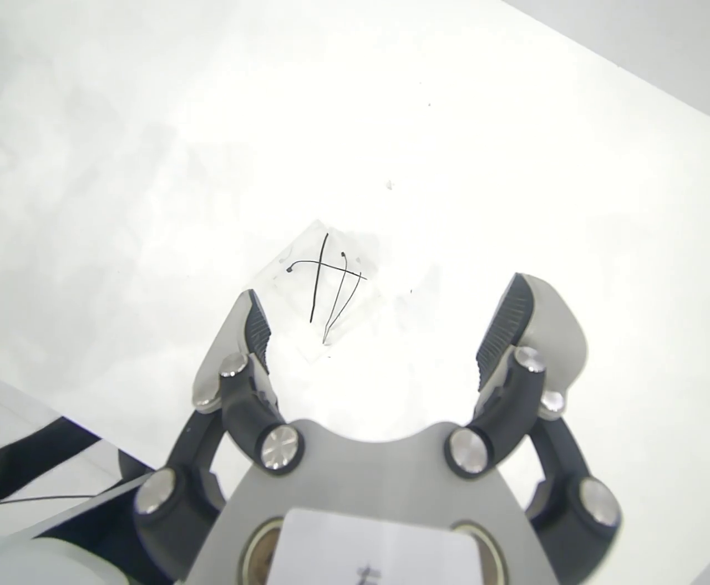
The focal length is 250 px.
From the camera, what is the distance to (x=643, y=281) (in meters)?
0.232

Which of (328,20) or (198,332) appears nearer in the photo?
(328,20)

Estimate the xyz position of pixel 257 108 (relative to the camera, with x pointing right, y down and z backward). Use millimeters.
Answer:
(-116, -161, -242)

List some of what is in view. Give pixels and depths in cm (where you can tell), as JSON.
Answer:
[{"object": "plain white counter", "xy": [165, 138], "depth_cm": 25.0}, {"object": "thin black plastic zip ties", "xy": [339, 289]}]

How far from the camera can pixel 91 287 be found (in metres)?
0.270

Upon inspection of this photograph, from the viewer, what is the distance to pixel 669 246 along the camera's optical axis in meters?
0.227

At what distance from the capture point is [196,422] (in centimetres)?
7.5

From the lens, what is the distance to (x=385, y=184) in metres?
0.241

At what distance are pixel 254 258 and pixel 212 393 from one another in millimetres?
202

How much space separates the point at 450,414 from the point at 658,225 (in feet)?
0.872

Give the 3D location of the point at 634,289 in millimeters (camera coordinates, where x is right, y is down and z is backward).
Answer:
(244, 15, -234)

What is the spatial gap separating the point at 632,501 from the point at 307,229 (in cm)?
44.0

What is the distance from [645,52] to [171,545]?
16.68 inches

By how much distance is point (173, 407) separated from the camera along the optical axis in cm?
28.1

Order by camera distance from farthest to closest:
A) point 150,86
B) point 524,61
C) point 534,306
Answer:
1. point 150,86
2. point 524,61
3. point 534,306

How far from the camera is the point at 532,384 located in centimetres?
7.0

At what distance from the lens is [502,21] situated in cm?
21.8

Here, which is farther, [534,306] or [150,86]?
[150,86]
